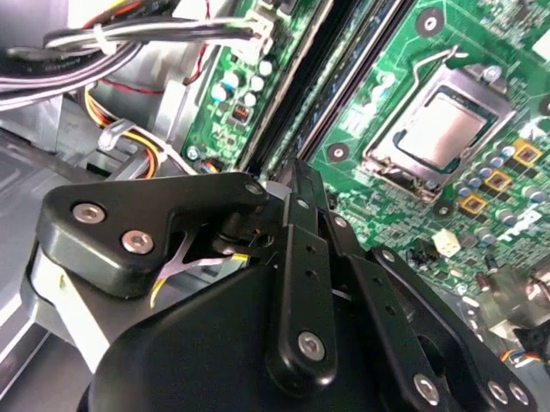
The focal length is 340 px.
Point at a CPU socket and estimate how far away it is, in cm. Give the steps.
Location: (453, 116)
Edges: (391, 181), (483, 82)
Apparent size = √((483 - 391)² + (181 - 82)²) = 135 px
Real size ≈ 6.6 cm
Depth = focal length · real size / apparent size = 340 · 6.6 / 135 = 16.6 cm
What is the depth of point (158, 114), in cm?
19.9
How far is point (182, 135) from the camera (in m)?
0.206
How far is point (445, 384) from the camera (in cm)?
9.0
